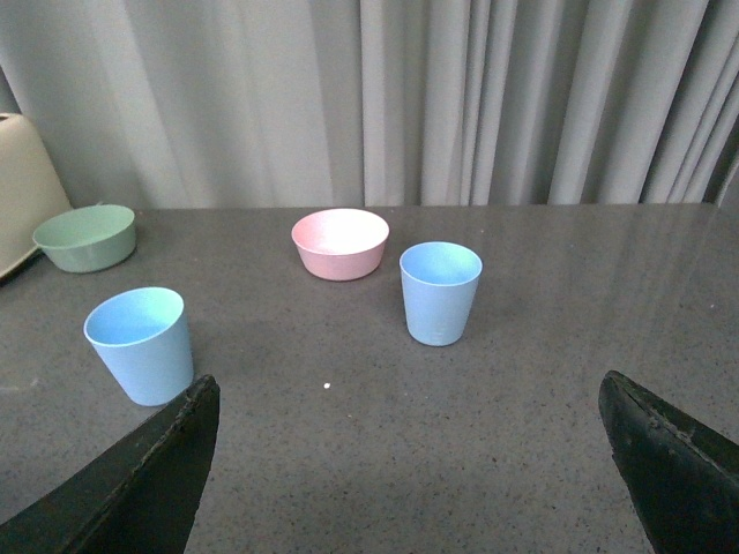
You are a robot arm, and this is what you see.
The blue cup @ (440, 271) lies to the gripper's right.
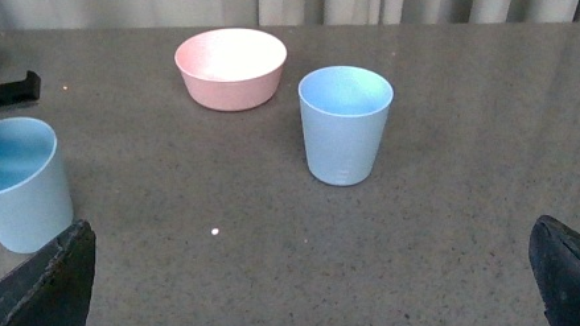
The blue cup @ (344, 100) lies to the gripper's right.
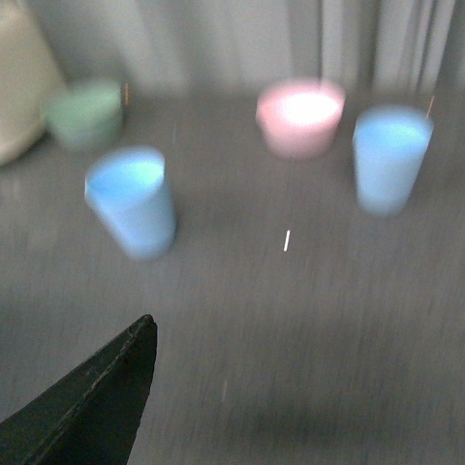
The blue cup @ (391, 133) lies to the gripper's right.
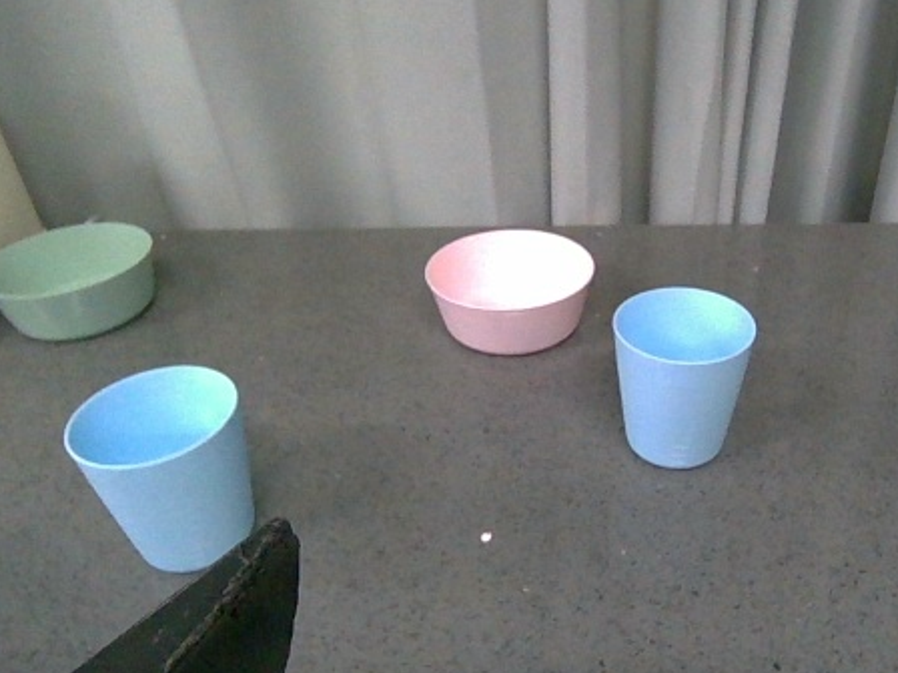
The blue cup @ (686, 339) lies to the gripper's right.
